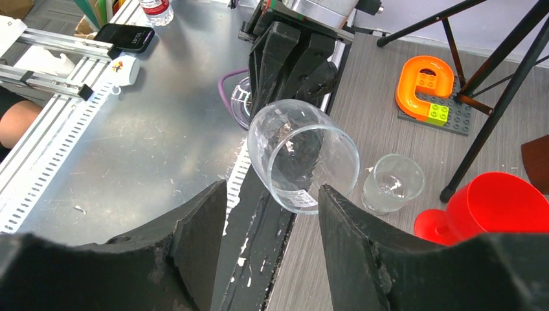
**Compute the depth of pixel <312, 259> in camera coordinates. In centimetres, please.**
45.0 cm

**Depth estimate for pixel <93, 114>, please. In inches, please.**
23.5 in

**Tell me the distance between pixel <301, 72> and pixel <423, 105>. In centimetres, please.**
37.1 cm

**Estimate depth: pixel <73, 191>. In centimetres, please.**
52.7 cm

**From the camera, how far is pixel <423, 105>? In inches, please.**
20.4 in

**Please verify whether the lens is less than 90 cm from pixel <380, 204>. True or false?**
True

